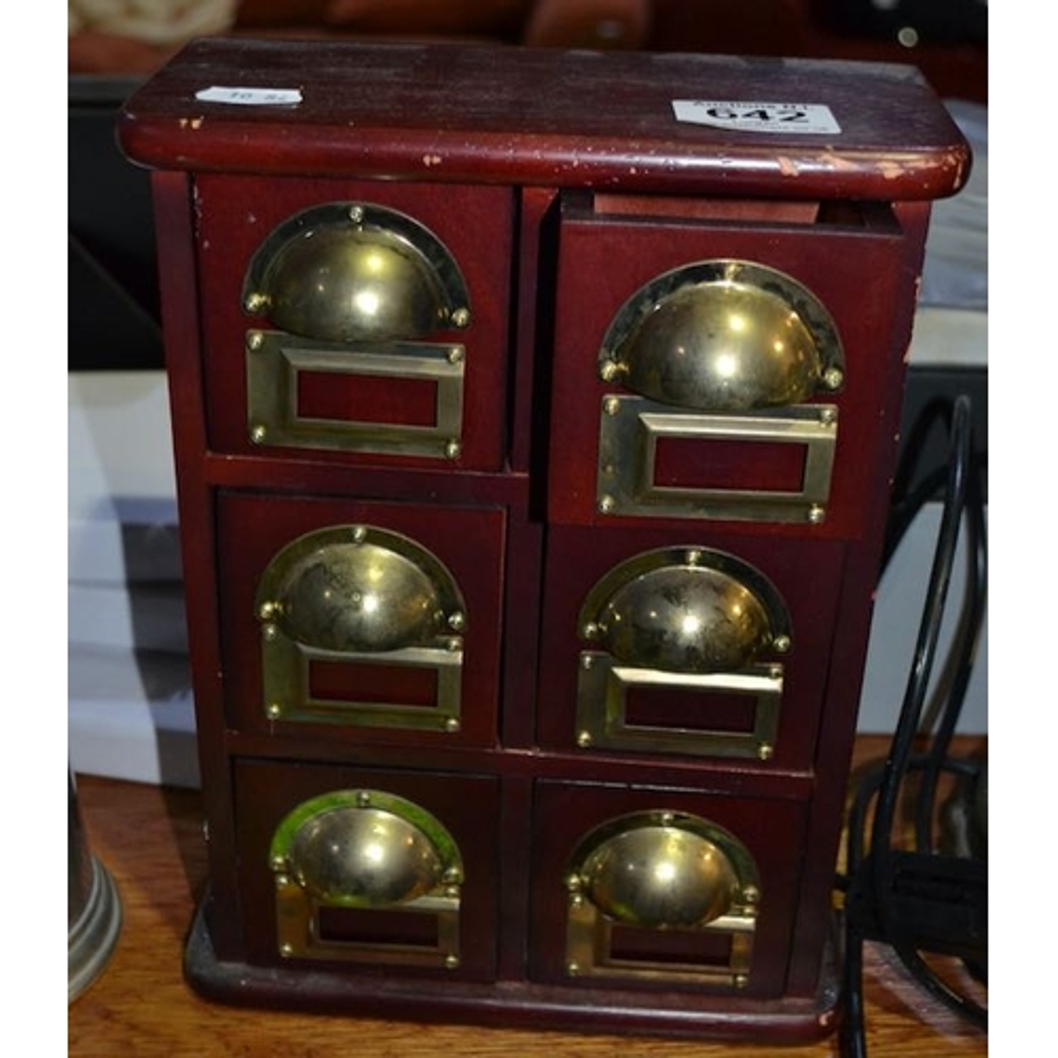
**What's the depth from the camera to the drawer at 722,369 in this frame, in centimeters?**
Somewhere near 68.0 centimeters.

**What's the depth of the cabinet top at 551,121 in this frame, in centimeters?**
Somewhere near 69.7 centimeters.

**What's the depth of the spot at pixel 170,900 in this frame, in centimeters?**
Somewhere near 88.7 centimeters.

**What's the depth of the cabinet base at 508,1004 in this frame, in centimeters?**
Somewhere near 83.2 centimeters.

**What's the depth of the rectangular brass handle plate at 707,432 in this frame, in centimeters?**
Somewhere near 70.4 centimeters.

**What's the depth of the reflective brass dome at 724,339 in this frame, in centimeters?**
Somewhere near 68.0 centimeters.

